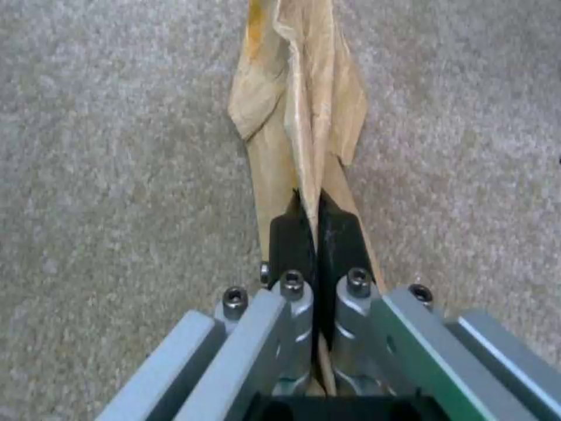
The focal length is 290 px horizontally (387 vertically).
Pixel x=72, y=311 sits 0.114 metres from the camera.
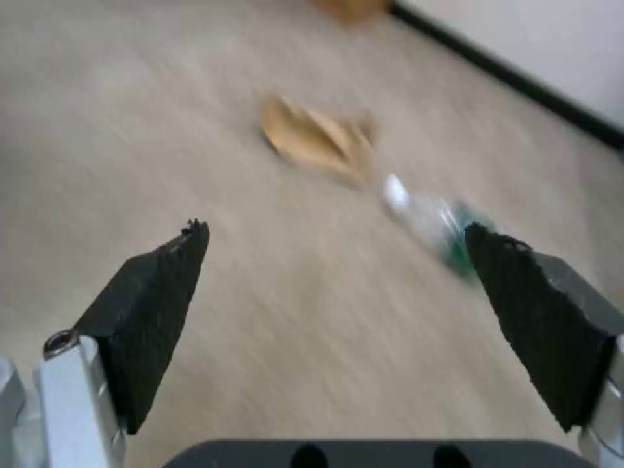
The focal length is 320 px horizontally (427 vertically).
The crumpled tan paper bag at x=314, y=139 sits 0.478 metres from the camera.
